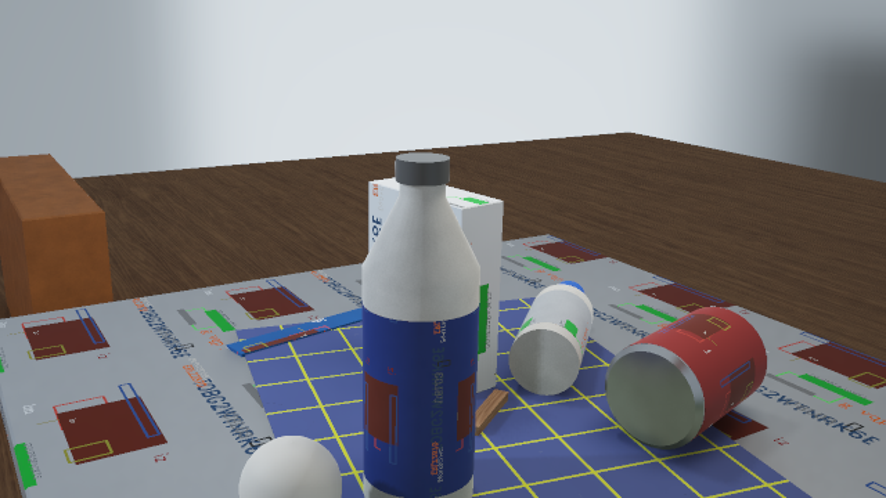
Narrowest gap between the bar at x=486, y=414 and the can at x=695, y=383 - 7.9 centimetres
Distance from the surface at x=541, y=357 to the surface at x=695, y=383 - 13.3 centimetres
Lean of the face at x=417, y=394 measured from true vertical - 0°
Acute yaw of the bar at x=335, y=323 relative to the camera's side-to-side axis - 43°
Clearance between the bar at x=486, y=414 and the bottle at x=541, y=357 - 1.7 centimetres
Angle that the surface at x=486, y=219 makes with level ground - 90°
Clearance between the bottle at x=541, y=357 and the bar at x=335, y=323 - 13.8 centimetres
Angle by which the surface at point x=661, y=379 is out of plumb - 0°
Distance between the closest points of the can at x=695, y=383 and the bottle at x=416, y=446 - 11.6 centimetres
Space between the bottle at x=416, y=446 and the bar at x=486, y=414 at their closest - 4.5 centimetres
